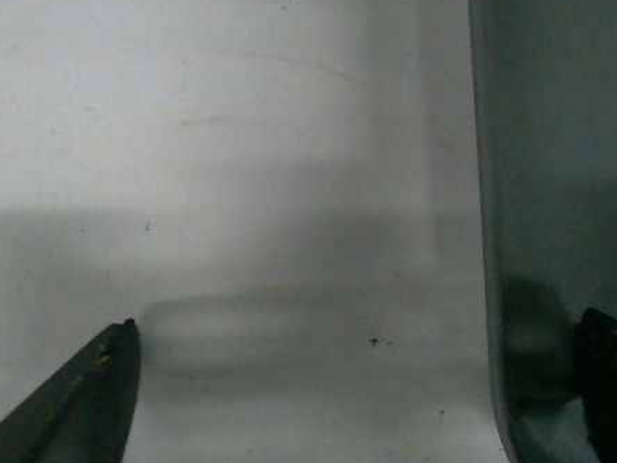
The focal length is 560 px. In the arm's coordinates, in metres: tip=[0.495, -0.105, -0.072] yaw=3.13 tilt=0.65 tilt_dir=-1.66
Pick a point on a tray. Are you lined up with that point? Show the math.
Tray: pixel (609, 122)
Spot straight below the gripper: (345, 339)
Error right in the picture: about 0.055 m
Error up in the picture: about 0.041 m
Picture right, in the arm's axes = (cos(yaw), sin(yaw)) = (cos(3.13), sin(3.13)) = (-1.000, 0.012)
Picture up, in the arm's axes = (-sin(yaw), cos(yaw)) = (-0.012, -1.000)
Move = error right * picture right + error up * picture up = 0.055 * (-1.000, 0.012) + 0.041 * (-0.012, -1.000) = (-0.055, -0.040) m
New position = tip + move = (0.495, -0.105) + (-0.055, -0.040) = (0.440, -0.145) m
Distance to move = sqrt((-0.055)^2 + (-0.040)^2) = 0.068 m
Lined up (within 0.02 m)? 0.068 >= 0.02, so no
